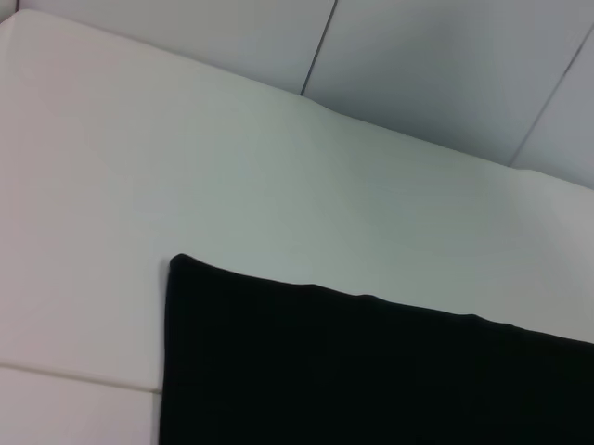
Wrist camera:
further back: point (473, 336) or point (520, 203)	Point (520, 203)
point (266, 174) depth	552 mm
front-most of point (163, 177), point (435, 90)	Point (163, 177)
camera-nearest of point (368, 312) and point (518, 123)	Point (368, 312)
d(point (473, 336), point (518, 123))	502 mm
